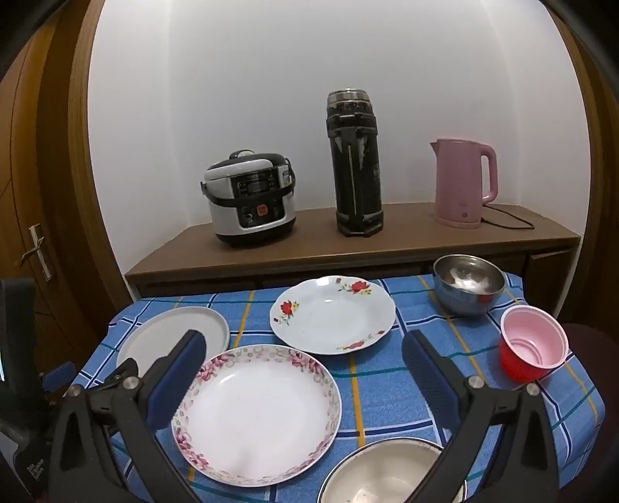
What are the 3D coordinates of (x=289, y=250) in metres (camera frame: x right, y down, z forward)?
(-0.025, -0.030, 0.492)

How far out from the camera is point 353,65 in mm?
581

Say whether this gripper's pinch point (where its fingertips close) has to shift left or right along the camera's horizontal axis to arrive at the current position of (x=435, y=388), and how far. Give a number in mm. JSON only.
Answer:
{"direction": "right", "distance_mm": 49}

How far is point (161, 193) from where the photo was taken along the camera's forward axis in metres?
0.661

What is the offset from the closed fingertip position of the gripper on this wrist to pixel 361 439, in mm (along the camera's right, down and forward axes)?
(55, 128, 45)

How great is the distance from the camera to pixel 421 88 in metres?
0.589

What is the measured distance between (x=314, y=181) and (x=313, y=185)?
0.014 meters

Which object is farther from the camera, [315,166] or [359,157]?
[315,166]

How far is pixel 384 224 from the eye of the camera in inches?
22.79

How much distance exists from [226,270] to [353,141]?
0.363m

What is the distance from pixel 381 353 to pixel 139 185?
2.380ft

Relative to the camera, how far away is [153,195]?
0.617 metres

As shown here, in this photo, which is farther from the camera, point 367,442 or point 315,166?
point 315,166

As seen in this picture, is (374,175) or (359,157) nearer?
(359,157)

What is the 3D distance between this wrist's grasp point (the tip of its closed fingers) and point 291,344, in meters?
0.153

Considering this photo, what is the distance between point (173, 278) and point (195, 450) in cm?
40.3

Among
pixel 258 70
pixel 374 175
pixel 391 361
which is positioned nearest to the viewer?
pixel 391 361

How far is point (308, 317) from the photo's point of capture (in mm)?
354

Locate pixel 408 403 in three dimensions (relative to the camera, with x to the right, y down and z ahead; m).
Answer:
(0.113, 0.146, 0.201)

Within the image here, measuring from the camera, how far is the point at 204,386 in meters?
0.235

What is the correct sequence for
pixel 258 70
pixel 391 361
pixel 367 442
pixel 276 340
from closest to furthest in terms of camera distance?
pixel 367 442 < pixel 391 361 < pixel 276 340 < pixel 258 70

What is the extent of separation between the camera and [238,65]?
59.3 centimetres

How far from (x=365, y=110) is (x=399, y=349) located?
0.449 m

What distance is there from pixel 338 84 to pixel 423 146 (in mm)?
362

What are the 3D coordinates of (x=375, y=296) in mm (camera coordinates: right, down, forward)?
(113, 48, 349)

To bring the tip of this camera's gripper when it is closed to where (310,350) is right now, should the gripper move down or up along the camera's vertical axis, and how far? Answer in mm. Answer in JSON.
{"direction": "down", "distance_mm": 63}

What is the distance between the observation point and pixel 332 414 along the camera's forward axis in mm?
187
